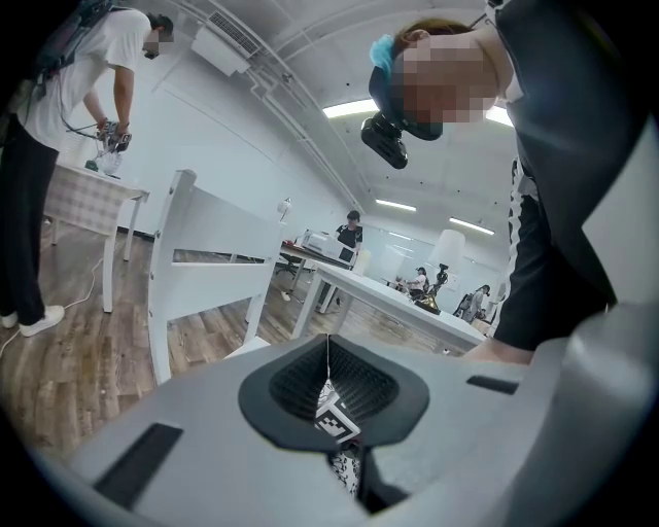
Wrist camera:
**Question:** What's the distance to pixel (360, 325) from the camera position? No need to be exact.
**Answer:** approx. 2.1 meters

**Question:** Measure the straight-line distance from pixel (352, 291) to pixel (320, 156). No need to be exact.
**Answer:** approx. 3.5 meters

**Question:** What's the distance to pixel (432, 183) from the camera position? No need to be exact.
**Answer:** approx. 3.6 meters

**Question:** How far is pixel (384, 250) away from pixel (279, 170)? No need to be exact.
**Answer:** approx. 4.1 meters

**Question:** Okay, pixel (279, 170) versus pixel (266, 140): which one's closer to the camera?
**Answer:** pixel (266, 140)

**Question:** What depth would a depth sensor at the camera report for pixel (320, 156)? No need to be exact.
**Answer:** approx. 3.1 meters

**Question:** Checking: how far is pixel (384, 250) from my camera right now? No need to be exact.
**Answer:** approx. 5.2 meters

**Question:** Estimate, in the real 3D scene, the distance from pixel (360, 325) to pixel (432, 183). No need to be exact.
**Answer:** approx. 4.2 meters

